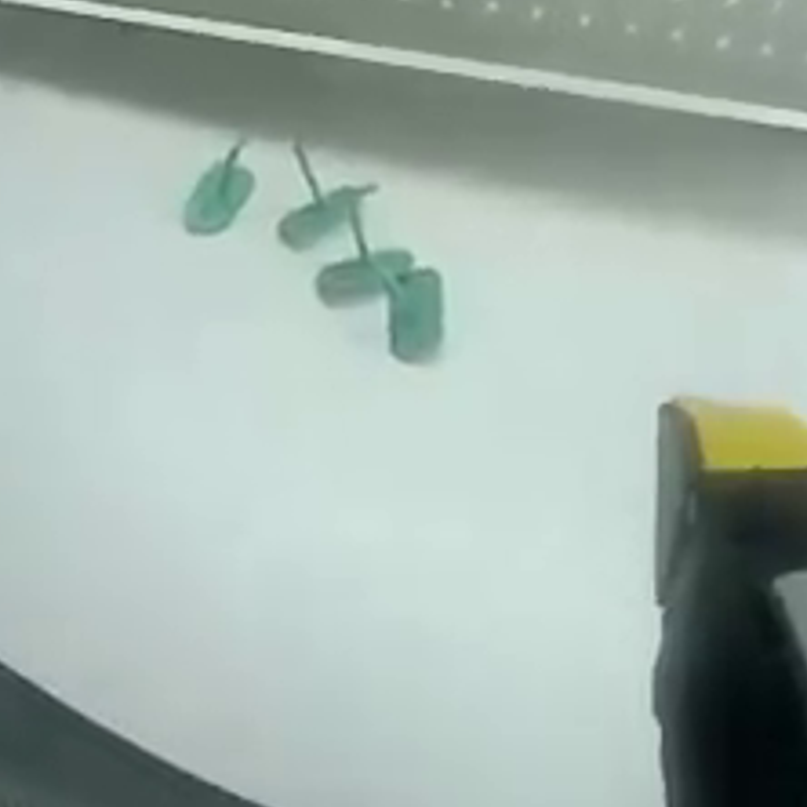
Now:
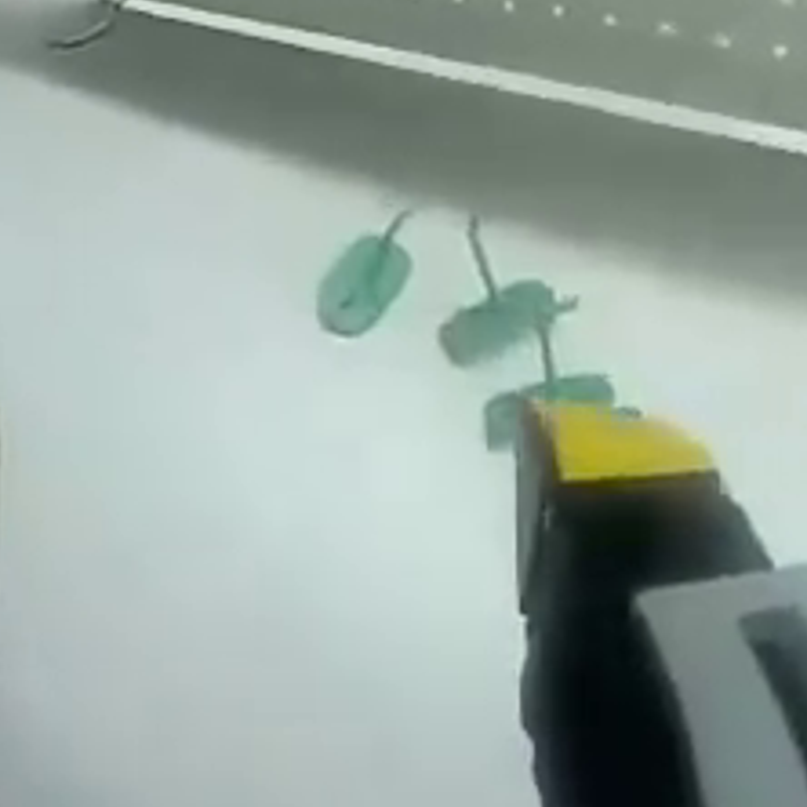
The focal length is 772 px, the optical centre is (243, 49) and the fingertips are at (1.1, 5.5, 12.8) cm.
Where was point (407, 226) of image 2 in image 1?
[250, 162]
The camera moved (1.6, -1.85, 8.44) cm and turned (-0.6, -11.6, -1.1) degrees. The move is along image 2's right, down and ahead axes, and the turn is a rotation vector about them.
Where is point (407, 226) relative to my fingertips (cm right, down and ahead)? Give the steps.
In image 1: (250, 162)
Lens distortion: too large to triangulate
Estimated depth ≈ 31.7 cm
Right of the camera ≈ 6.9 cm
Down from the camera ≈ 7.6 cm
Offset = (right, down, depth) − fingertips = (6.9, 7.6, 31.7) − (1.1, 5.5, 12.8) = (5.8, 2.1, 18.9) cm
Between the fingers? no
